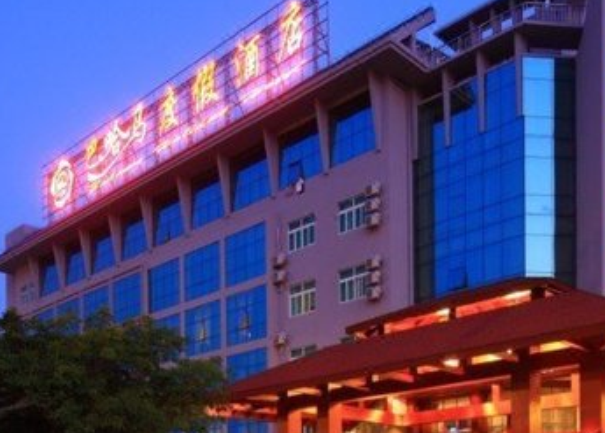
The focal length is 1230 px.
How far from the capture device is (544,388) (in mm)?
34709

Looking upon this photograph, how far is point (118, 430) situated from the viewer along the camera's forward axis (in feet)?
85.6

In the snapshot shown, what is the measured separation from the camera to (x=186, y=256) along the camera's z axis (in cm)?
6711

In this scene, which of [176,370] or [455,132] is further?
[455,132]

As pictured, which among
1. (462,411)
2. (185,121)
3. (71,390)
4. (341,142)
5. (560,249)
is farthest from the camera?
(185,121)

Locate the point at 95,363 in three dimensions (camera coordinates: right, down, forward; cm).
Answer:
(-436, 309, 2668)

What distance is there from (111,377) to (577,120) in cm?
2562

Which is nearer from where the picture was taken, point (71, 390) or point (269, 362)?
point (71, 390)

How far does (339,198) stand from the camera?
54.1 metres

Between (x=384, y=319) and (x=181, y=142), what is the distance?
82.9 feet

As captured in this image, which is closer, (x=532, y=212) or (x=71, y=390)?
(x=71, y=390)

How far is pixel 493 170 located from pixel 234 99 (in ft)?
56.4

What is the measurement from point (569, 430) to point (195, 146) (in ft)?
97.3

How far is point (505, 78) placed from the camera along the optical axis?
1878 inches

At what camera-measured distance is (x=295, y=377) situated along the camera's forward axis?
117ft

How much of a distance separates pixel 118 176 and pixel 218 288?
12.8 metres

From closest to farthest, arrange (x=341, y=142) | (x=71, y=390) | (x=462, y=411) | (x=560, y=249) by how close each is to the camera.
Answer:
(x=71, y=390), (x=462, y=411), (x=560, y=249), (x=341, y=142)

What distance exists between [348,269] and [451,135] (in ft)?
25.0

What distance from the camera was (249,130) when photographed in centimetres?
5892

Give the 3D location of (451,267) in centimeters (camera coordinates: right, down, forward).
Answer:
(594, 202, 4903)

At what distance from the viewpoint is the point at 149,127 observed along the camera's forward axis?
2759 inches

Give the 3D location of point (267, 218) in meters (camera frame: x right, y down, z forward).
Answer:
(-1.66, 0.06, 59.32)

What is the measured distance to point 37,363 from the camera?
25.6m
